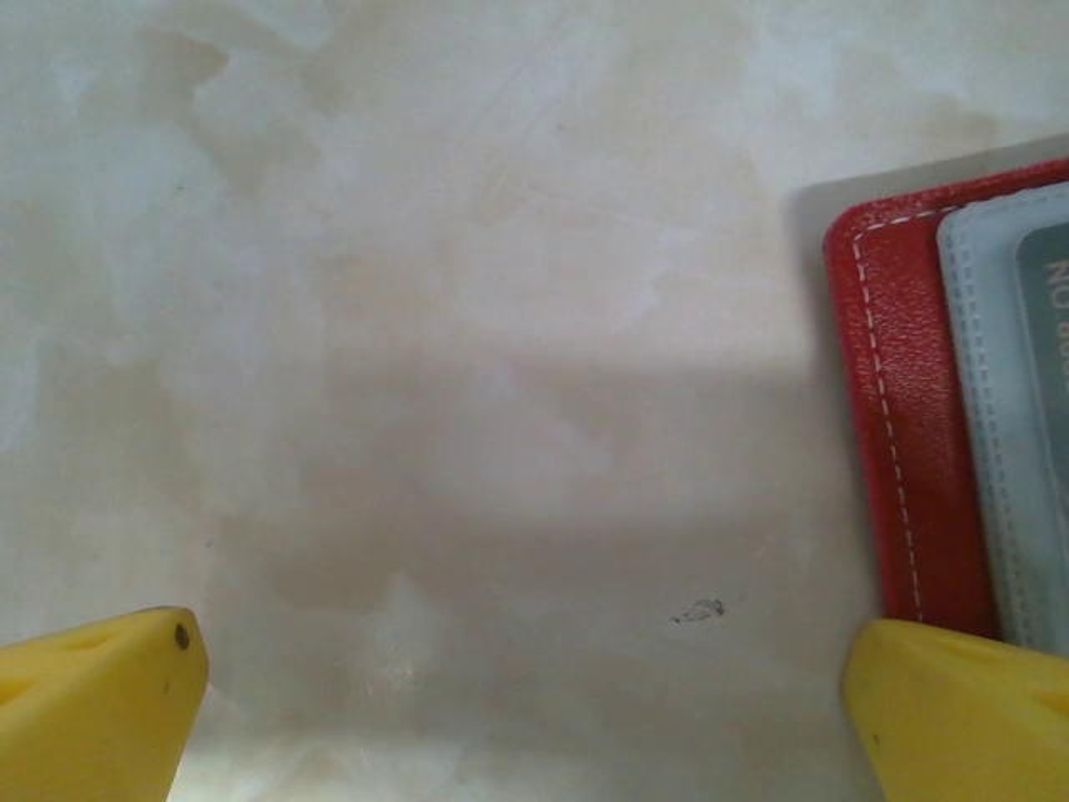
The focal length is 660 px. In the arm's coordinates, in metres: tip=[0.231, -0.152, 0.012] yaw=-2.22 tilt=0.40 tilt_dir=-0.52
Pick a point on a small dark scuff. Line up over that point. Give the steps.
Small dark scuff: pixel (702, 614)
Where the gripper would land: (530, 637)
Gap right in the picture ≈ 0.025 m
Gap up in the picture ≈ 0.004 m
Picture right, in the arm's axes = (cos(yaw), sin(yaw)) = (cos(-2.22), sin(-2.22)) = (-0.605, -0.797)
Picture up, in the arm's axes = (-sin(yaw), cos(yaw)) = (0.797, -0.605)
Move = gap right × picture right + gap up × picture up = 0.025 × (-0.605, -0.797) + 0.004 × (0.797, -0.605) = (-0.012, -0.022) m
Target = tip + move = (0.231, -0.152) + (-0.012, -0.022) = (0.219, -0.174) m
Length of the move = √((-0.012)² + (-0.022)²) = 0.025 m
Lined up to begin with (within 0.02 m)? 0.025 ≥ 0.02, so no
